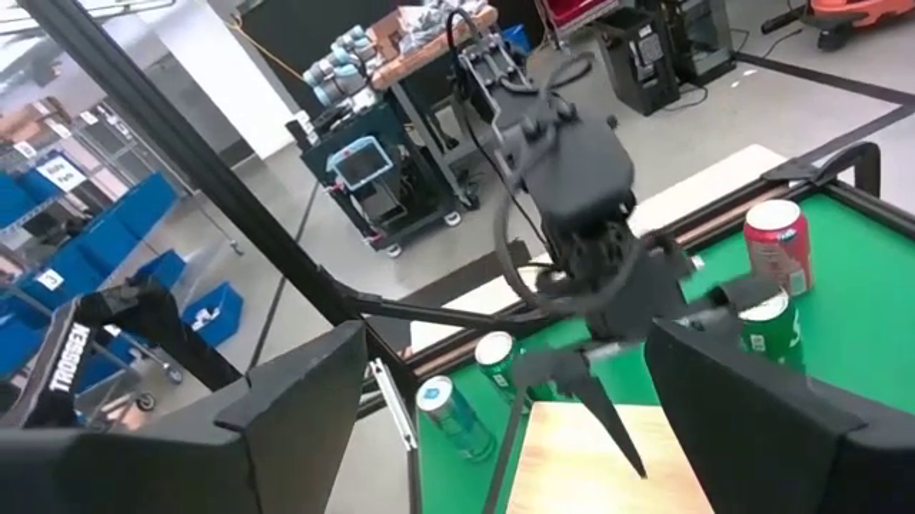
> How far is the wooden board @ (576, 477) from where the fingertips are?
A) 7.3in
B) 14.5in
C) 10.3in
B)
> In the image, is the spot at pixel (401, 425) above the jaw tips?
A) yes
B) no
B)
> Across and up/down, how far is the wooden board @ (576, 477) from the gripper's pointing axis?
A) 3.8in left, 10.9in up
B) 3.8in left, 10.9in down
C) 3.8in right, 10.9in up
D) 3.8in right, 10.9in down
D)
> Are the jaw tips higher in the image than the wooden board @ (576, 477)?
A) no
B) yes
B)
